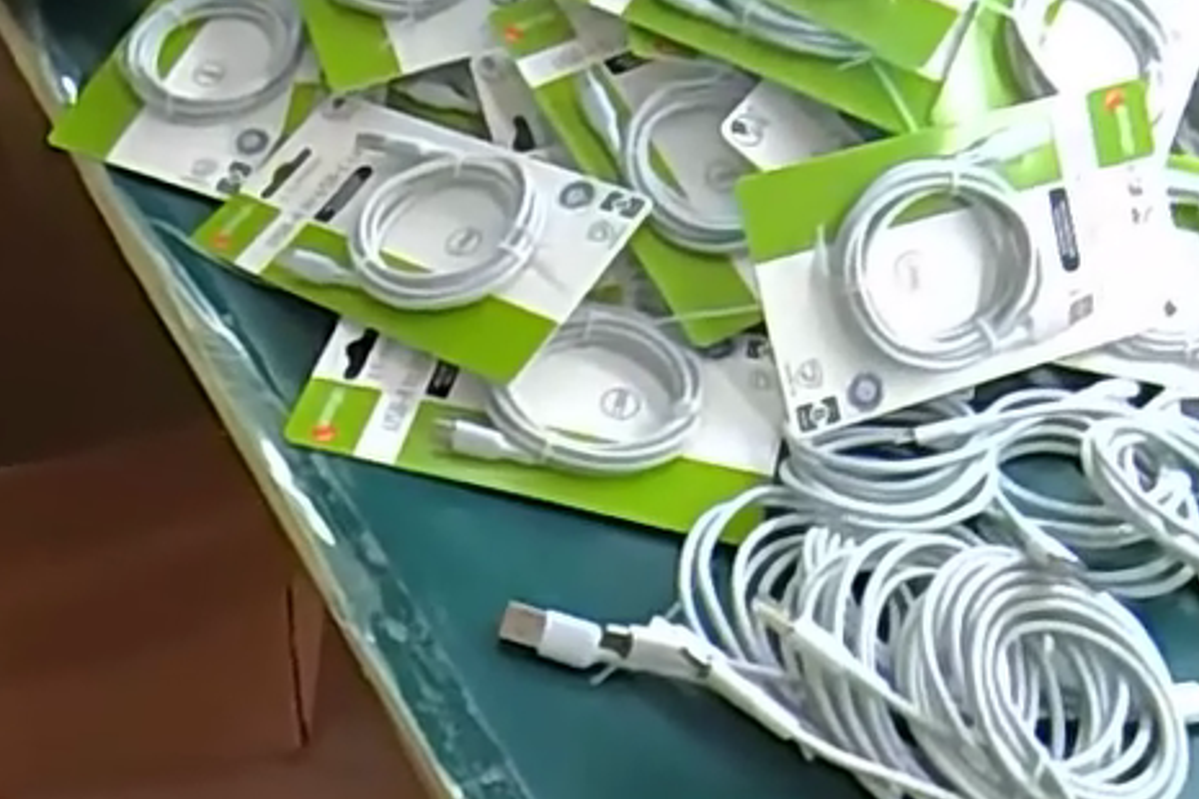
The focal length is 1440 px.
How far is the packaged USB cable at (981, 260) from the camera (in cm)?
55.6
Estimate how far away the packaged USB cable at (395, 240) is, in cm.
59.1
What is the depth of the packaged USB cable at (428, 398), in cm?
54.4
